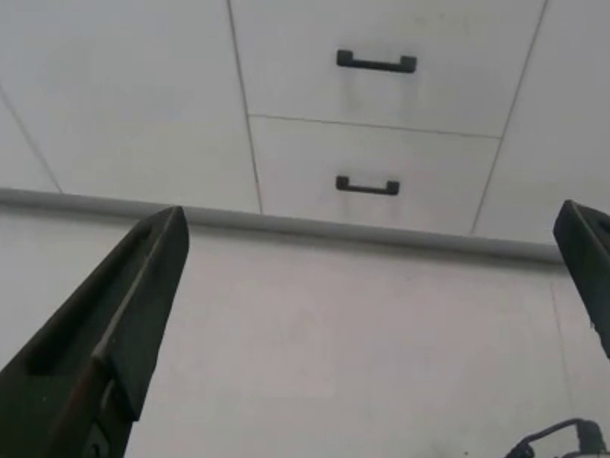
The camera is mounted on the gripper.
Report the depth value at point <8, 12>. (in metres)
About 0.701 m
I need to know which is nearer the camera, point <449, 108> or point <376, 230>.
Point <449, 108>
I want to know how far point <72, 26> is from the camera. (in metres)
About 0.699 m
If you stretched a string from point <26, 82> straight to point <449, 108>, how long would it be in metres?
About 0.630 m
What's the camera's distance to point <362, 405> in metres?
About 0.787 m
Measure point <362, 405> to point <376, 230>, straight line. (in metres)
About 0.328 m
i need the depth for point <581, 337>
(in metres)
About 0.852 m
How distant is point <8, 12> from point <581, 337> in metres?
About 1.021 m
